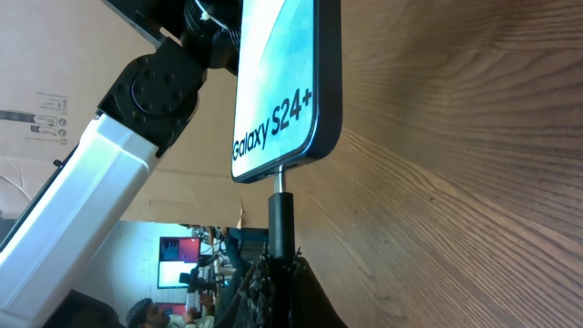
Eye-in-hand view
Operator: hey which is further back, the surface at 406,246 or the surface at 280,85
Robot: surface at 406,246
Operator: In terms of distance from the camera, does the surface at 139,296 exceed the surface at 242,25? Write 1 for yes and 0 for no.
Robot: 1
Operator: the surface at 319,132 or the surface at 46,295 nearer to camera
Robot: surface at 319,132
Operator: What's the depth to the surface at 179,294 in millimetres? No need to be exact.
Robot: 3061
